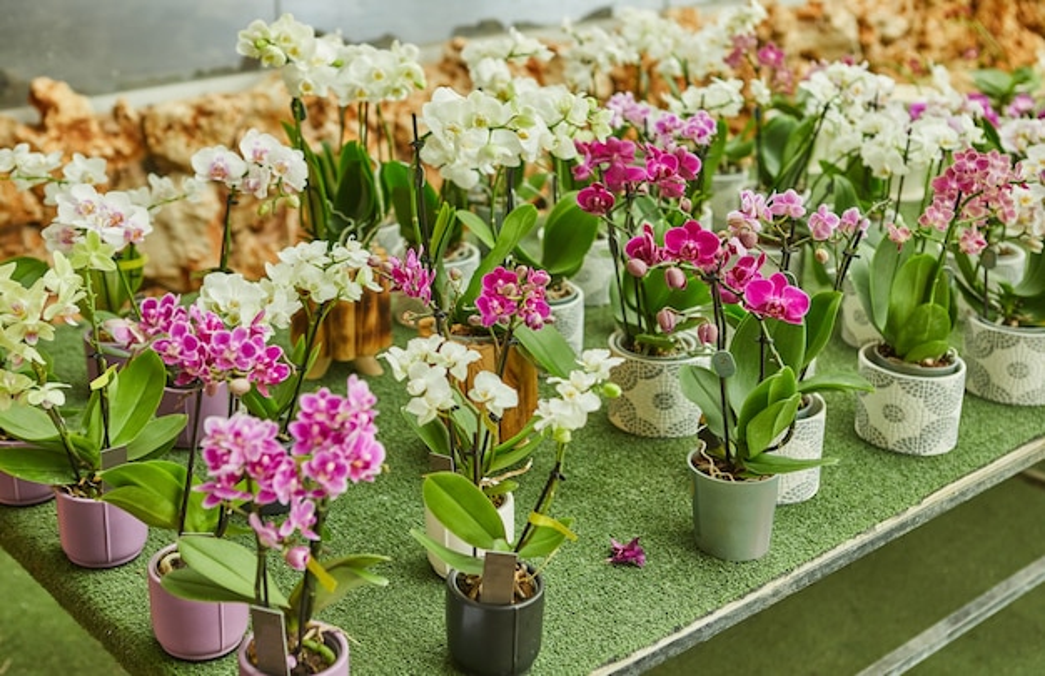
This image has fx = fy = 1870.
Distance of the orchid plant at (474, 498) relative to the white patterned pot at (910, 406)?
2.1ft
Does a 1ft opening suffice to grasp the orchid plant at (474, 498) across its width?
yes
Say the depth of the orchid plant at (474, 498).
5.7ft
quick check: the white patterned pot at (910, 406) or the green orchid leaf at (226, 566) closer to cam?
the green orchid leaf
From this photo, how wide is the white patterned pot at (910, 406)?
0.4ft
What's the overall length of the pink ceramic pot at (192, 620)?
0.3ft
